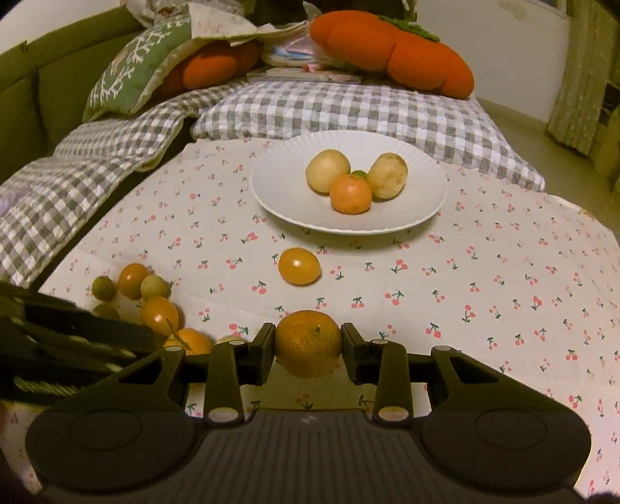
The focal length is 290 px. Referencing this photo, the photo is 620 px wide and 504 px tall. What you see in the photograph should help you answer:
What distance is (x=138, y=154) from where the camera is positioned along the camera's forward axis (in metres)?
0.405

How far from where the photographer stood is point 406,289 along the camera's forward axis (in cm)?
23.7

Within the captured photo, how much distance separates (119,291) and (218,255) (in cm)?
11.6

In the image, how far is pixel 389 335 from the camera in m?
0.211

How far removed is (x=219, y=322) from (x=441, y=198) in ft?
0.762

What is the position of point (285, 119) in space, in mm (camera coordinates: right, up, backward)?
(-36, 231, -422)

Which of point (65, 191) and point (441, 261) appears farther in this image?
point (65, 191)

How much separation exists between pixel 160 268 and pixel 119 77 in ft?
1.589

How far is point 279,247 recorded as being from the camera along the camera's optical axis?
0.281 metres

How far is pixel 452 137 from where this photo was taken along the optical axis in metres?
0.362

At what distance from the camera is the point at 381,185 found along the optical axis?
276 mm

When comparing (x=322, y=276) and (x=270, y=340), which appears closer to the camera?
(x=270, y=340)

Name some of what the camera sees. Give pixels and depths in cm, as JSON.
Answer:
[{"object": "smooth orange fruit", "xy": [299, 266], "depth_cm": 23.3}, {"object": "white plate", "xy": [271, 201], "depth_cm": 27.2}]

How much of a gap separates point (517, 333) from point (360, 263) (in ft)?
0.532

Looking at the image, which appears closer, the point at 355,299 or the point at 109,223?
the point at 355,299

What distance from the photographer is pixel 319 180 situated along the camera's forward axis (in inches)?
11.82

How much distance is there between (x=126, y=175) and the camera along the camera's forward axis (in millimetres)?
363

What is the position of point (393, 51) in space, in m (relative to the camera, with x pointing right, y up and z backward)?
(0.150, 0.373, -0.391)
